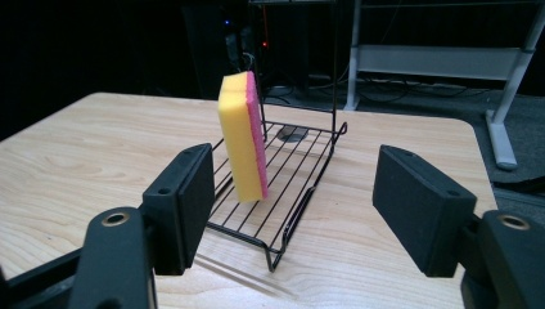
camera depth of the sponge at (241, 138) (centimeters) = 23.8
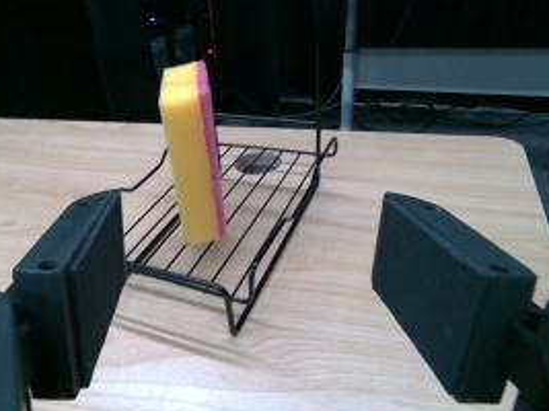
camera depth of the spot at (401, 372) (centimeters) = 26.5
